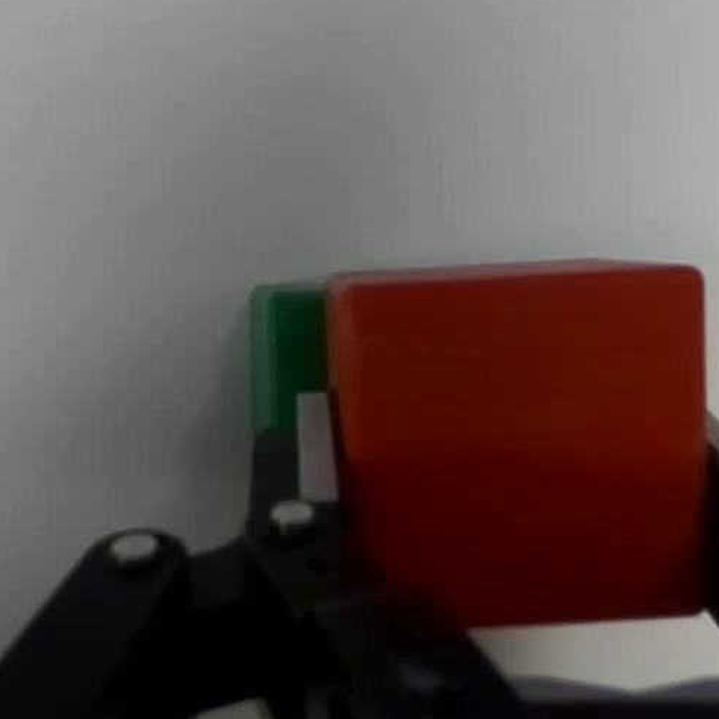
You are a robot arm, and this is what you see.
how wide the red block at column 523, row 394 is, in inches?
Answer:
2.1 inches
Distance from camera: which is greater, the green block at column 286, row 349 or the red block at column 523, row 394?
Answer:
the green block
